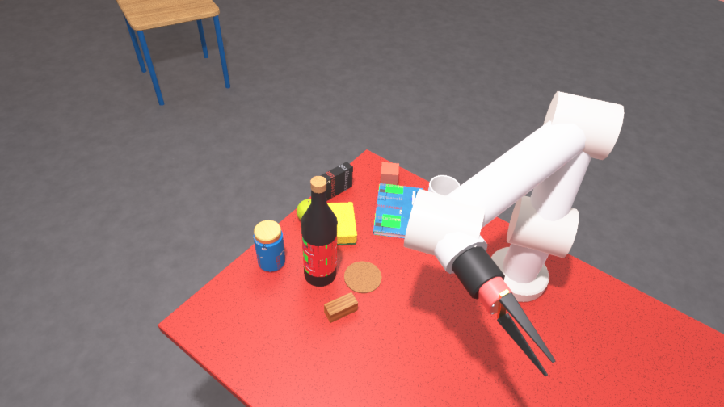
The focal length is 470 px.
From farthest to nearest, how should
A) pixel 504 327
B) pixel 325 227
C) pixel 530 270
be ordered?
pixel 530 270 → pixel 325 227 → pixel 504 327

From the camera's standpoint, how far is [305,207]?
1177 millimetres

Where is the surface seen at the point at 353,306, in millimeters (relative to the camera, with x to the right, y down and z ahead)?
(-18, 224, 1022)

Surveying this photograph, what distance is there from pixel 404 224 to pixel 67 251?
1466 mm

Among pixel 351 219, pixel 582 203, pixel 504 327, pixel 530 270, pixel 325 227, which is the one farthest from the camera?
pixel 582 203

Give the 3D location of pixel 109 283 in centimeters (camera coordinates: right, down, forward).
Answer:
(-96.5, 30.7, 179.4)

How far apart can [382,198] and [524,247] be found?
41.2 cm

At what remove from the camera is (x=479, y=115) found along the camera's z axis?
2686 millimetres

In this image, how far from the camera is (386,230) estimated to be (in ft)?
3.914

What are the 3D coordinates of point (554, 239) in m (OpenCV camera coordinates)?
(0.387, 0.072, 0.942)

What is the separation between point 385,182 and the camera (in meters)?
1.313

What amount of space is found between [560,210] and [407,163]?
4.793 ft

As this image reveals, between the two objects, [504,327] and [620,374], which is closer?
[504,327]

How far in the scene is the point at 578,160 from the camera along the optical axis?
0.883 m

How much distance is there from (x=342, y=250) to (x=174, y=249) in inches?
41.27

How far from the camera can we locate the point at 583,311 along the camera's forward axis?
1.076 metres

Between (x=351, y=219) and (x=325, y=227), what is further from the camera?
(x=351, y=219)

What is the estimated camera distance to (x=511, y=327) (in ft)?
2.429

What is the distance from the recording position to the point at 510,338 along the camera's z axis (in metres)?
1.018

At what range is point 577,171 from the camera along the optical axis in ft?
2.938

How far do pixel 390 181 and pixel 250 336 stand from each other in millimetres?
563

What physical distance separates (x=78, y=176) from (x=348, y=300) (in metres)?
1.761
